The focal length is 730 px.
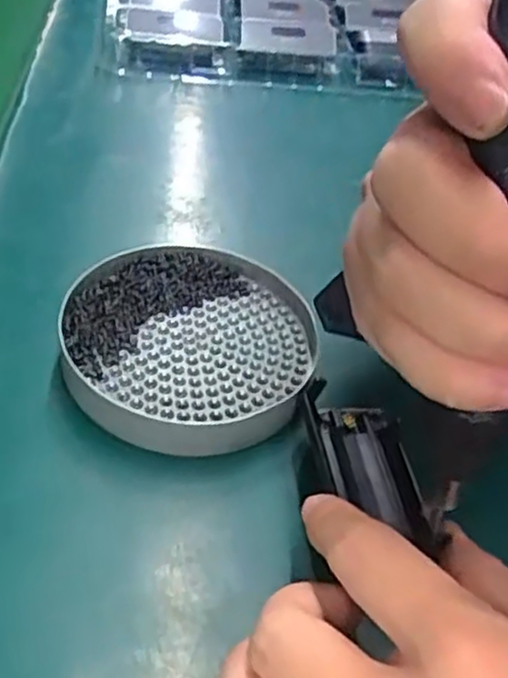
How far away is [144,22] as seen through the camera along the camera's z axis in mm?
548

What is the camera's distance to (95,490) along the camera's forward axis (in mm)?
280

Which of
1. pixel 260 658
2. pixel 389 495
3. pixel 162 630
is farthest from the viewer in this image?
pixel 389 495

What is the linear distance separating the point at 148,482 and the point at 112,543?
0.03 metres

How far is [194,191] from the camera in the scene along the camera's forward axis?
44.0 cm

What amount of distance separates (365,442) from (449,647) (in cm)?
13.3

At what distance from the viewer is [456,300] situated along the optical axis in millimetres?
192

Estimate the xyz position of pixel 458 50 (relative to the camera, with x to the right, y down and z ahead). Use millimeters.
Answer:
(49, -69, 178)

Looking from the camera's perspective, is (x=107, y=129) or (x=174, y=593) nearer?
(x=174, y=593)

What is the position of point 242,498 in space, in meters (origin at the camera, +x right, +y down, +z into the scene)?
(-0.005, 0.063, 0.287)

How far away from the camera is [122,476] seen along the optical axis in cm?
28.7

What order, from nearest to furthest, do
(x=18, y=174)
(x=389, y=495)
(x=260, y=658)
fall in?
1. (x=260, y=658)
2. (x=389, y=495)
3. (x=18, y=174)

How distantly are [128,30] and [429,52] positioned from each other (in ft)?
1.36

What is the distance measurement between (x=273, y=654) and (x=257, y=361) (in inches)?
5.81

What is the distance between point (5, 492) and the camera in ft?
0.89

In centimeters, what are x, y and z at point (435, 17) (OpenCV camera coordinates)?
(4.5, -8.1, 18.7)

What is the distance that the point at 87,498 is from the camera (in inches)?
10.90

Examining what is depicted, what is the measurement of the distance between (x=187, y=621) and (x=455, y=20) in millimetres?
199

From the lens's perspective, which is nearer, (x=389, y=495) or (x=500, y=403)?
(x=500, y=403)

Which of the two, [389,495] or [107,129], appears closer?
[389,495]

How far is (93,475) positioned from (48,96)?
31.0 cm

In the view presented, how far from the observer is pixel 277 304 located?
0.35 m

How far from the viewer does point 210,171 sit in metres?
0.47
